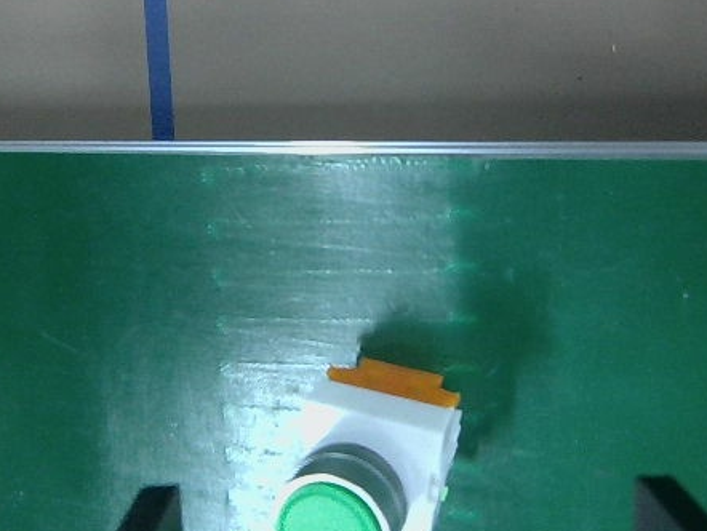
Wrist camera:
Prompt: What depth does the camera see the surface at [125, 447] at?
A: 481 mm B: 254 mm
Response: B

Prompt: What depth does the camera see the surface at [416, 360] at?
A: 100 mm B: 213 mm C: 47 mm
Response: B

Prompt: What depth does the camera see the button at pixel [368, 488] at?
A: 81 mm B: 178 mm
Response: B

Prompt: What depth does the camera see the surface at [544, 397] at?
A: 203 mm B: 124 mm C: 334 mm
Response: A

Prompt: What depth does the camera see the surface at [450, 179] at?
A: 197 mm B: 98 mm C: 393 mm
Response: A

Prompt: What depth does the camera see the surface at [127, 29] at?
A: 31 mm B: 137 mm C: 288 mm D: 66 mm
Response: C

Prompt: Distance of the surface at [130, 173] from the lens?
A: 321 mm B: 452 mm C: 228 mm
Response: C

